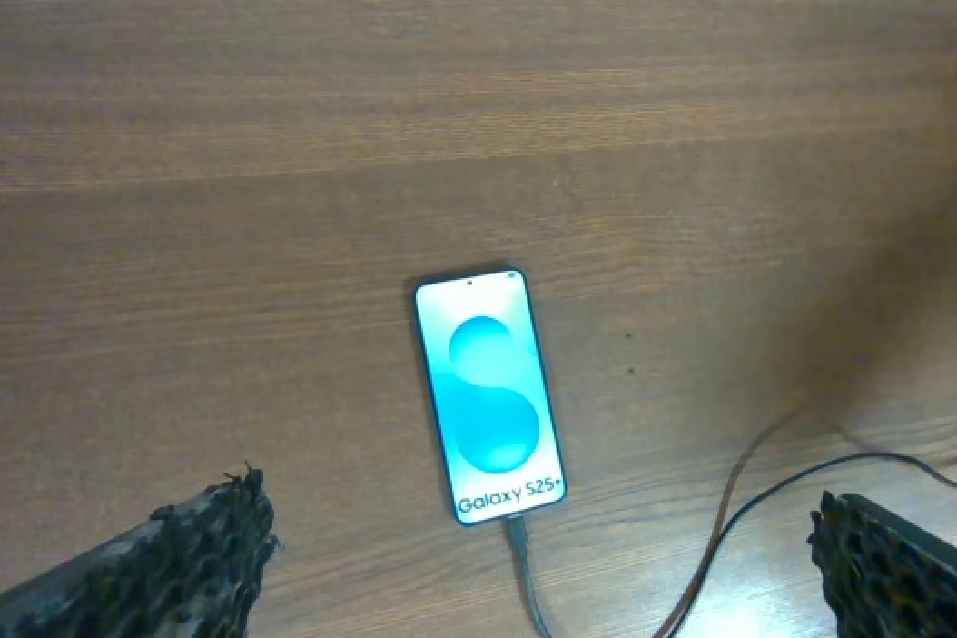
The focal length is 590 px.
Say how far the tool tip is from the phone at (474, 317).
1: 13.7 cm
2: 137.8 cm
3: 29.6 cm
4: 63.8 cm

3

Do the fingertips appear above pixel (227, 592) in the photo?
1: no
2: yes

2

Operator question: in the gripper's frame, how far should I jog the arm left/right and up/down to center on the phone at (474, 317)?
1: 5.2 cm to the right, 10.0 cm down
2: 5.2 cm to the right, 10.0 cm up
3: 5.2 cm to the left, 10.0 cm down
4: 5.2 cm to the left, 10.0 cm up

3

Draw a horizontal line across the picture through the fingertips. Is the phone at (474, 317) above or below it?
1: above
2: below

1

